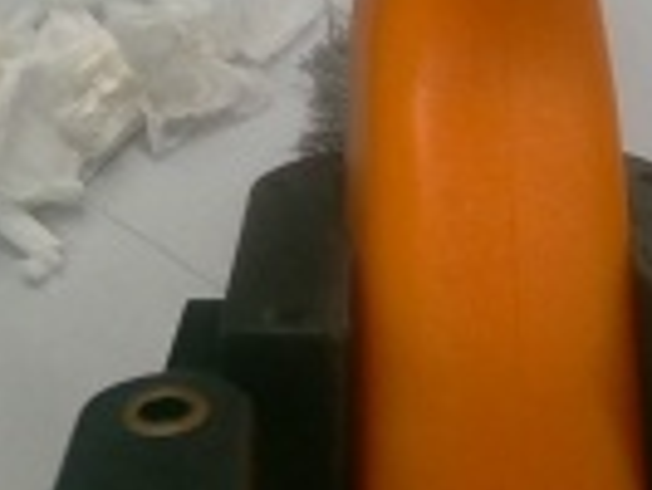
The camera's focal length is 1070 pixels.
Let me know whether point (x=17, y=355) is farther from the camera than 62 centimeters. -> no
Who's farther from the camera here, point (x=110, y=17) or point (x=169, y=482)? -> point (x=110, y=17)
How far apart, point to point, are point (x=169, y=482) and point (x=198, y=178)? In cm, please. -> 23.1 centimeters
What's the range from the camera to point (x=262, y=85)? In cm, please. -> 31.5 centimeters
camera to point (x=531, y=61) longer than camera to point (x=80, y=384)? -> no
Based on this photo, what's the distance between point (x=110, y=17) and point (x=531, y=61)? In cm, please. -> 22.4 centimeters
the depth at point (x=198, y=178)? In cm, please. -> 29.2 centimeters
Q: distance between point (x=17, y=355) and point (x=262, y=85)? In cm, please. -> 10.7 centimeters
